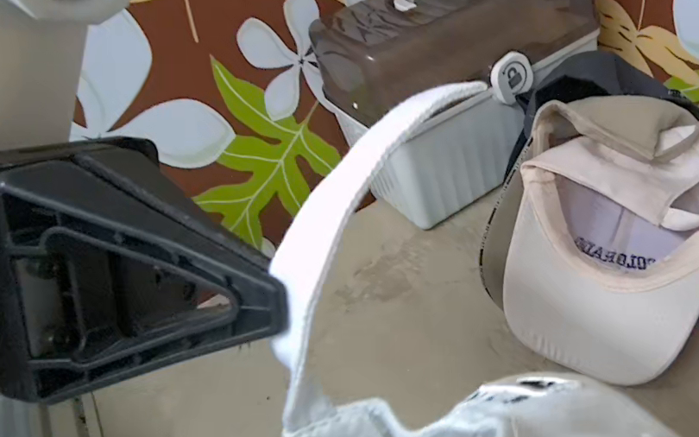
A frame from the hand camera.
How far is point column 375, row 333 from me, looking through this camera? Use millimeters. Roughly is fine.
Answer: 613 mm.
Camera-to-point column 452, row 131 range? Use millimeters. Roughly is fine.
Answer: 658 mm.
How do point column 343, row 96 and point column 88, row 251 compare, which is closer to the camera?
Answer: Point column 88, row 251.
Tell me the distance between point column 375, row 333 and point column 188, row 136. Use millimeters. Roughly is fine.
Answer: 308 mm.
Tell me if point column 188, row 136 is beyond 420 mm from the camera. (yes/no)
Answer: Yes.
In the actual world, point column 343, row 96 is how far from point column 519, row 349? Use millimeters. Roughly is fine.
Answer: 340 mm.
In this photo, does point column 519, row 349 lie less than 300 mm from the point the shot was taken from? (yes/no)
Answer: No.
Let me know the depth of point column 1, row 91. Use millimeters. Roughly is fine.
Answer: 205 mm.
